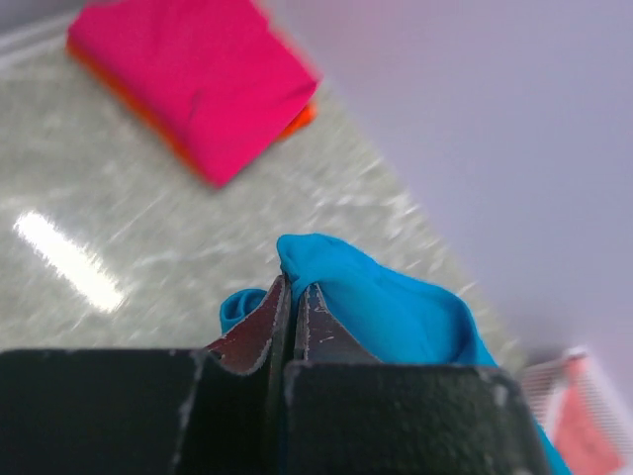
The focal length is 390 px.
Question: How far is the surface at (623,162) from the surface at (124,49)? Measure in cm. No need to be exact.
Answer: 56 centimeters.

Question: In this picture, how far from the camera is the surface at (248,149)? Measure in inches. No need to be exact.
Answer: 18 inches.

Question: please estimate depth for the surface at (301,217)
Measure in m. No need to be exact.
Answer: 0.53 meters.

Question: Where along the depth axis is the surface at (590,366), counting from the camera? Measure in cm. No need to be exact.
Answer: 67 centimeters.

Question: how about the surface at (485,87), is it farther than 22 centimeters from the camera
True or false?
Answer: True.

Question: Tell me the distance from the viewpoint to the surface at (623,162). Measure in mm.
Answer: 447 millimeters.

